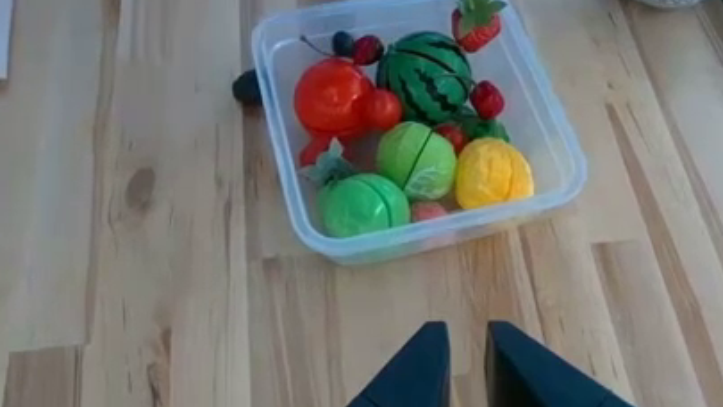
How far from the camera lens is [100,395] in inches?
13.45

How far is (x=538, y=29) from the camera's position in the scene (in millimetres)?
499

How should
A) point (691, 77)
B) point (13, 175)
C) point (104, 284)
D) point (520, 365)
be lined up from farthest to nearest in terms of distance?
point (691, 77)
point (13, 175)
point (104, 284)
point (520, 365)

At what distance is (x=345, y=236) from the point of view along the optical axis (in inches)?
14.10

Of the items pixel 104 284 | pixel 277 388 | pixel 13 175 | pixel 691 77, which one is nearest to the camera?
pixel 277 388

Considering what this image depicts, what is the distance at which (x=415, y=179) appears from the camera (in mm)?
370

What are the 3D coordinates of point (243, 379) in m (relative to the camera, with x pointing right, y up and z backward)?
(-0.070, -0.106, -0.346)

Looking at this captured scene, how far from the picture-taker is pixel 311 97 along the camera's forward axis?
1.314ft

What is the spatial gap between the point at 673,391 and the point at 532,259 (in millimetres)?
122

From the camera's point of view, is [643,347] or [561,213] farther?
[561,213]

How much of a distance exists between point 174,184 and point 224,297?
94mm

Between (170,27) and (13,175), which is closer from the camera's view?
(13,175)

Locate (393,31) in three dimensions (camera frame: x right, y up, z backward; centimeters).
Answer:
(2.3, 11.9, -41.0)

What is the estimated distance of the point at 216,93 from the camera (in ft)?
1.500

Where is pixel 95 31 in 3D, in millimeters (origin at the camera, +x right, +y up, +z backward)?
(-210, 136, -488)

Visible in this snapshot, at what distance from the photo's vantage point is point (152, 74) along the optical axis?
1.531 feet

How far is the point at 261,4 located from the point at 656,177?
350 millimetres

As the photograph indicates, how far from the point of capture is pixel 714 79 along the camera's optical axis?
0.471 meters

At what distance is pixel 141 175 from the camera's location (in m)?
0.419

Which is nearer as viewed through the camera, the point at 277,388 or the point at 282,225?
the point at 277,388

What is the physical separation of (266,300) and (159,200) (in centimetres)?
10.7

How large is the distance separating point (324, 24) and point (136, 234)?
18.8 centimetres

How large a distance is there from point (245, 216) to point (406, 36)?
0.539 feet
